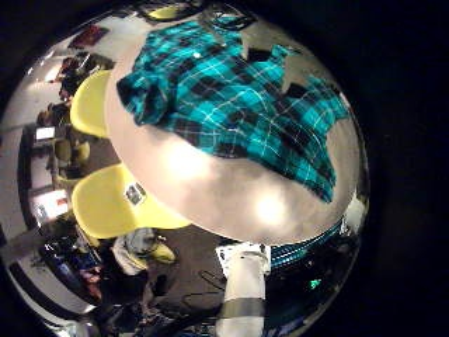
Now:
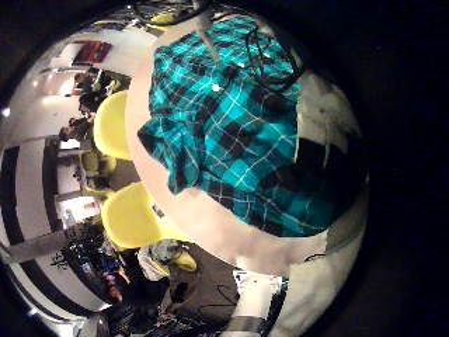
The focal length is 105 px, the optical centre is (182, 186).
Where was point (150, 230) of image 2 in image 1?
[125, 219]
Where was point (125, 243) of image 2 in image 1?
[99, 233]
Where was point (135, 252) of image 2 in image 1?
[110, 246]
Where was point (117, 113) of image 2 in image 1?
[97, 90]
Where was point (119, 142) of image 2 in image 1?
[96, 120]
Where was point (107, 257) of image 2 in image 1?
[82, 254]
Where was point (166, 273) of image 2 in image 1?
[143, 266]
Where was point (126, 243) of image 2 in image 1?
[100, 233]
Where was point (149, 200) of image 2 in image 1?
[123, 184]
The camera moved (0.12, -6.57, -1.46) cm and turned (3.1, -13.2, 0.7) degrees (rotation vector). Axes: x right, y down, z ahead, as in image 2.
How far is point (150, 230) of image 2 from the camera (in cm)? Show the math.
Match in image 1: (125, 219)
Lens distortion: too large to triangulate
Depth ≈ 75.6 cm
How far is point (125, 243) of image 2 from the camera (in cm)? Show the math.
Match in image 1: (99, 233)
Lens distortion: too large to triangulate
Depth ≈ 61.2 cm
